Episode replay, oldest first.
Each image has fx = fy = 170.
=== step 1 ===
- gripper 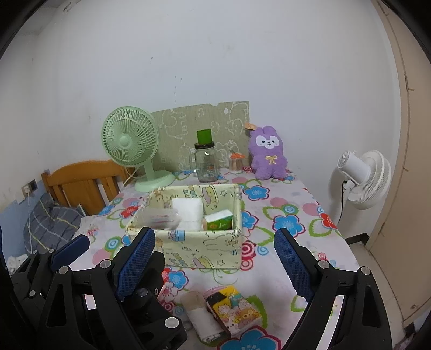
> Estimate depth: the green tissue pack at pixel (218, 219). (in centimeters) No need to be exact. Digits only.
29
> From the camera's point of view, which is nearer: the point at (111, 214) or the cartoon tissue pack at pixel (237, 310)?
cartoon tissue pack at pixel (237, 310)
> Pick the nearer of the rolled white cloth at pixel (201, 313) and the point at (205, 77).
rolled white cloth at pixel (201, 313)
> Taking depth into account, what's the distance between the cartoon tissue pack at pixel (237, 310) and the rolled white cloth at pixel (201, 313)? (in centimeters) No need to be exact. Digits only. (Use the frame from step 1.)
5
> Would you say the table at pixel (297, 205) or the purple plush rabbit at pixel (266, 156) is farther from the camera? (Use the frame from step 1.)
purple plush rabbit
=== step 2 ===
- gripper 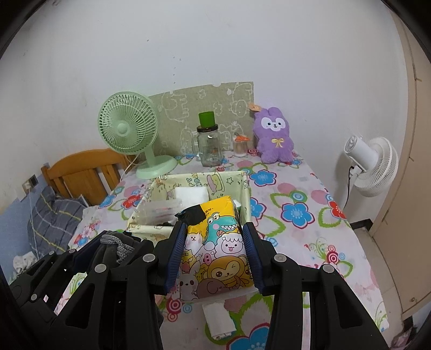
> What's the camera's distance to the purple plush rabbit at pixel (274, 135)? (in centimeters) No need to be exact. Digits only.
53
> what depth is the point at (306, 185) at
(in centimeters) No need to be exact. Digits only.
42
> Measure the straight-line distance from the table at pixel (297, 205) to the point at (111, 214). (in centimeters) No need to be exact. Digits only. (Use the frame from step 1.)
58
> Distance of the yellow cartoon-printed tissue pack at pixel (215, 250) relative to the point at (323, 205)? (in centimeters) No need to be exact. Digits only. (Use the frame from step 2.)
36
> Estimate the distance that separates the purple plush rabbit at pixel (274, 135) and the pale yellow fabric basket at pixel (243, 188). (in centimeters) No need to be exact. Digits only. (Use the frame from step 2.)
33
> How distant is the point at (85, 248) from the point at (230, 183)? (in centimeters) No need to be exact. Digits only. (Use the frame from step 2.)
29
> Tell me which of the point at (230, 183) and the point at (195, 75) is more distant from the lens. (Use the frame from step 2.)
point at (195, 75)
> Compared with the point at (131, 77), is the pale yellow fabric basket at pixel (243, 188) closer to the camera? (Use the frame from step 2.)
yes
